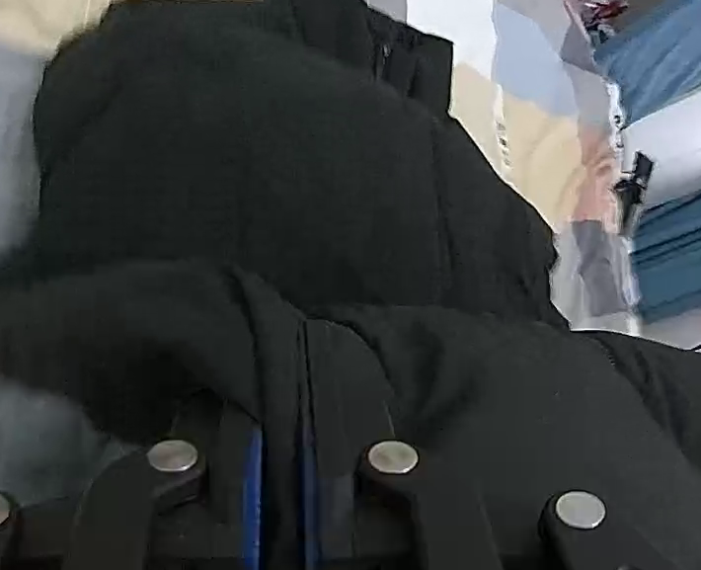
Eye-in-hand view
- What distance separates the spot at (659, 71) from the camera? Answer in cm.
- 136.2 centimeters.
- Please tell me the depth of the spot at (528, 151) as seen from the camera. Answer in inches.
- 33.7 inches.
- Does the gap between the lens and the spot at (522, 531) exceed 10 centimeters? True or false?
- False.
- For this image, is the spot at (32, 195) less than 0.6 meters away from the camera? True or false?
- True.
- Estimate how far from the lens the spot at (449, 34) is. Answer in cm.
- 77.4 centimeters.
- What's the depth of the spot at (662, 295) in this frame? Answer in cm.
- 220.6 centimeters.
